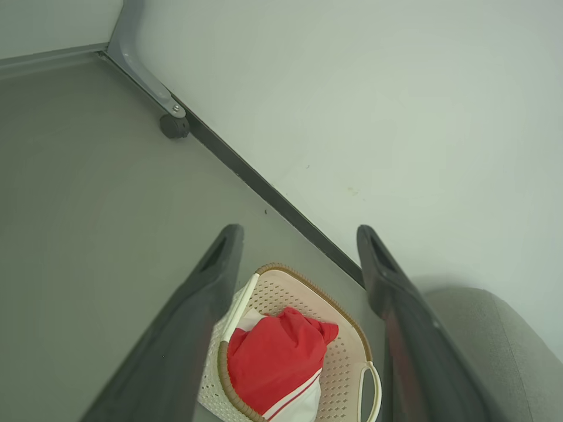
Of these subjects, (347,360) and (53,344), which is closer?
(53,344)

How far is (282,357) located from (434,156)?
0.51 m

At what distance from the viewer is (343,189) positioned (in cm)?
70.6

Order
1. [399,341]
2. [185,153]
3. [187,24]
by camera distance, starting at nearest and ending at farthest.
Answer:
[399,341] < [187,24] < [185,153]

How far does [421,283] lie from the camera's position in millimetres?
793

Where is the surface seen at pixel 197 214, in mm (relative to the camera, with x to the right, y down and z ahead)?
(-181, 8, 623)

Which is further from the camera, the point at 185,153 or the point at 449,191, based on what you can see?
the point at 185,153

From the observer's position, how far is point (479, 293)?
0.68m

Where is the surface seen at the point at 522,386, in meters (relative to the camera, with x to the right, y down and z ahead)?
(0.456, 0.332, 0.477)

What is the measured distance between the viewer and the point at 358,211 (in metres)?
0.73

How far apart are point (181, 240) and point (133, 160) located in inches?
7.61

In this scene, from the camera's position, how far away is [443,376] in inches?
2.20

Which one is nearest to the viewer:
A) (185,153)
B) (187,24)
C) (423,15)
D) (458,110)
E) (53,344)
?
(53,344)

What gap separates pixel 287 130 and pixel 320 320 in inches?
16.79

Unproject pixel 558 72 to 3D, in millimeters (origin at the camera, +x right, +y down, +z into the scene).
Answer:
(481, -243, 454)

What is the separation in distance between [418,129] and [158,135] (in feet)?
1.88

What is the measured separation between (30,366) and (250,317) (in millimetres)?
334

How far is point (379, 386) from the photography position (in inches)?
18.48

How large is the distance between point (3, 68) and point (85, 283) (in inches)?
14.85

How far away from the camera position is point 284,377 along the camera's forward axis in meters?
0.43

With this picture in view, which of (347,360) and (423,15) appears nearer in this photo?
(423,15)

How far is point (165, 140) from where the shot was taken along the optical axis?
672 millimetres

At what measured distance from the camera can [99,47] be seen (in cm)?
60.6
